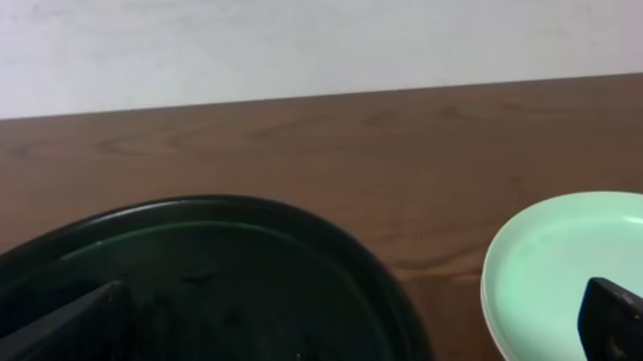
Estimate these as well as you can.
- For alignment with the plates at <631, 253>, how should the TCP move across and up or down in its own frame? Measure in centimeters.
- 19.3 centimeters to the right; 11.8 centimeters down
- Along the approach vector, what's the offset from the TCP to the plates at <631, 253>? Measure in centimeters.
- 18.2 centimeters
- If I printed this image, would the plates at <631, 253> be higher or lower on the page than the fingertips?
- higher
